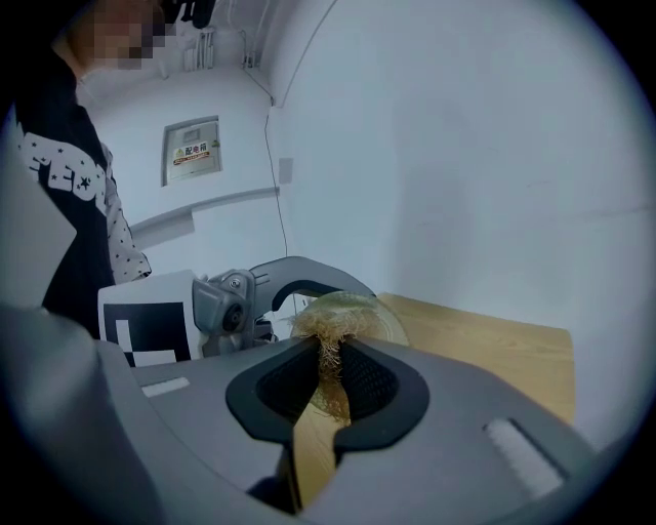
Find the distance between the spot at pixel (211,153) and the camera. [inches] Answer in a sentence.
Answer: Along the camera's viewing axis, the spot at pixel (211,153) is 34.4 inches out.
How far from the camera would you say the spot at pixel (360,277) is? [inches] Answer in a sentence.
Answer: The spot at pixel (360,277) lies at roughly 26.9 inches from the camera.
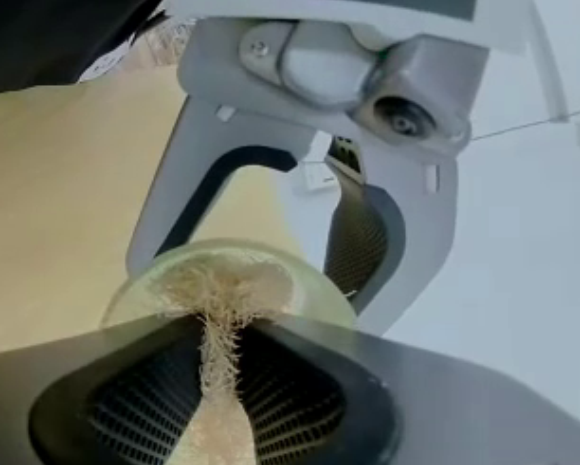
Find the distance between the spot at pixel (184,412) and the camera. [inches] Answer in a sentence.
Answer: Along the camera's viewing axis, the spot at pixel (184,412) is 3.2 inches out.
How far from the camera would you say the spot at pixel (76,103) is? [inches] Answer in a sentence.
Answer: The spot at pixel (76,103) lies at roughly 7.8 inches from the camera.
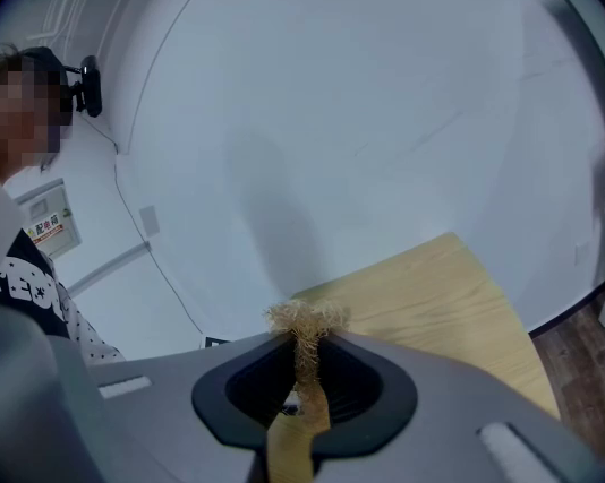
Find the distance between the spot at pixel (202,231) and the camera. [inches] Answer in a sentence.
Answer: Along the camera's viewing axis, the spot at pixel (202,231) is 29.7 inches out.
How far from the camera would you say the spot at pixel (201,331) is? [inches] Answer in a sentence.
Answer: The spot at pixel (201,331) lies at roughly 37.0 inches from the camera.
